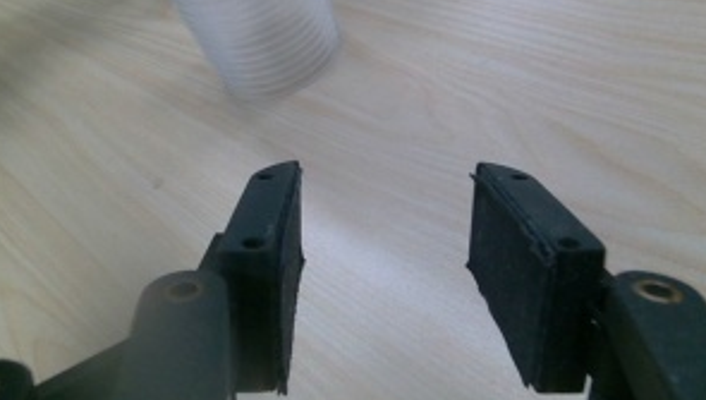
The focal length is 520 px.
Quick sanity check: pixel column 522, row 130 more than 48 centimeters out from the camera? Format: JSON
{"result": false}
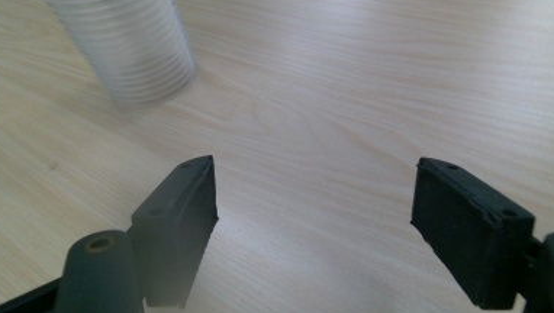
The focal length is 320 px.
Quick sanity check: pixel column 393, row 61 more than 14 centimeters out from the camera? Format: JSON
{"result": true}
